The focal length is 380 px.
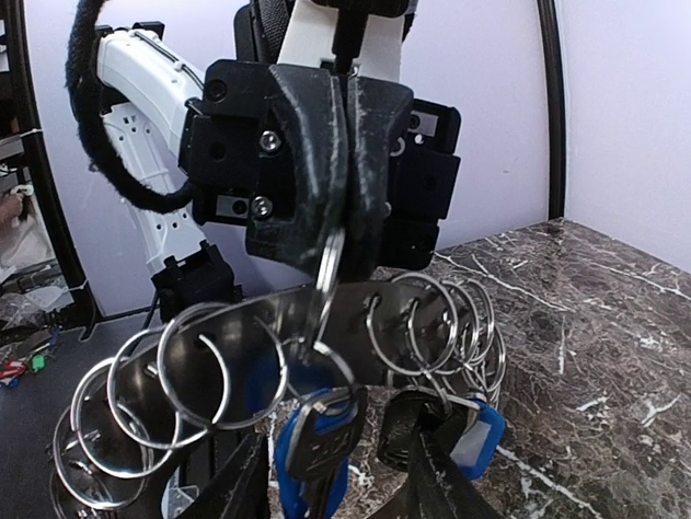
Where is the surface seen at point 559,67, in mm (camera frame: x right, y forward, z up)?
(470, 659, 420)

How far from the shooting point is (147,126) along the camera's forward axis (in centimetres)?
35.5

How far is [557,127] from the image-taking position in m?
0.71

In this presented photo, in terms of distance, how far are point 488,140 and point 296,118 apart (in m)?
0.72

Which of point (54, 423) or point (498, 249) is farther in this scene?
point (498, 249)

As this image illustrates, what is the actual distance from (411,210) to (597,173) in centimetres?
74.3

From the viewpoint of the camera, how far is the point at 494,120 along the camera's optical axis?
69.2 centimetres

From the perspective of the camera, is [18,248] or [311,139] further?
[18,248]

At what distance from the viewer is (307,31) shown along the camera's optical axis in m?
0.13

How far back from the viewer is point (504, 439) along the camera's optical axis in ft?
0.95

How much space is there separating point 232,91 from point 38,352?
65.7 centimetres

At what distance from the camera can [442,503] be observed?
0.06 meters

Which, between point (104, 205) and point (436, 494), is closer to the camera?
point (436, 494)

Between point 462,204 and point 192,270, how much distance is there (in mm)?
548

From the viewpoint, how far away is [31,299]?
2.017 ft

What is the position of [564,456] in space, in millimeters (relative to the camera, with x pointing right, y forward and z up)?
(191, 257, -170)

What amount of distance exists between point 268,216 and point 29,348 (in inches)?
27.45

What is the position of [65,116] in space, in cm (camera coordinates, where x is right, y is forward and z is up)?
(-45.5, 46.1, 23.3)

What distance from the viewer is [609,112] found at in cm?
57.9

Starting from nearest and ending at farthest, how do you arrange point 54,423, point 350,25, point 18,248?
point 350,25
point 54,423
point 18,248

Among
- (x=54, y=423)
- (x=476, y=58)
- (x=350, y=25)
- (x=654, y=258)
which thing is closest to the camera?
(x=350, y=25)

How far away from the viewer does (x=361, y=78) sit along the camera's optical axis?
4.40 inches

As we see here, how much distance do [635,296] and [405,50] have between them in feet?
1.81
